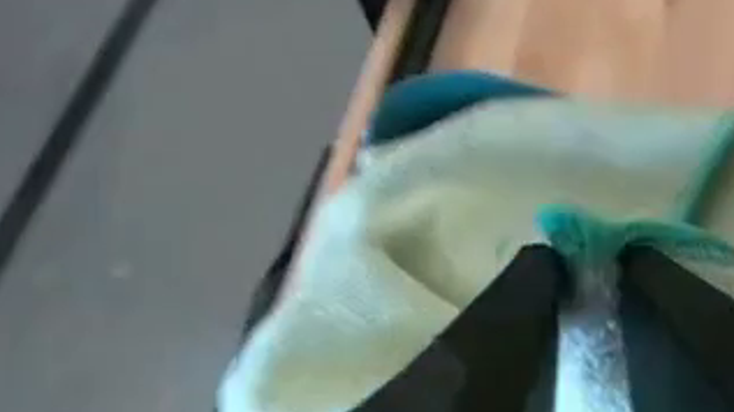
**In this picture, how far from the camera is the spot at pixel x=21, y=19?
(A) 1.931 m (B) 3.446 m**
(A)

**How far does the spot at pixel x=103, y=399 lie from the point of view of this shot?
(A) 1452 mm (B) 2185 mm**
(A)

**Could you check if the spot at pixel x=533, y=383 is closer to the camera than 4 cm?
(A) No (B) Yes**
(A)

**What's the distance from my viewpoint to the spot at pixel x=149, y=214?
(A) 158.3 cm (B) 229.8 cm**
(A)

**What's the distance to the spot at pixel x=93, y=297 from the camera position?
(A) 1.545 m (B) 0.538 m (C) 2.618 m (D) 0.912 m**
(A)

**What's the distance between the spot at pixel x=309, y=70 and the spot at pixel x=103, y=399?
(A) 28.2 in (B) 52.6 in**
(A)

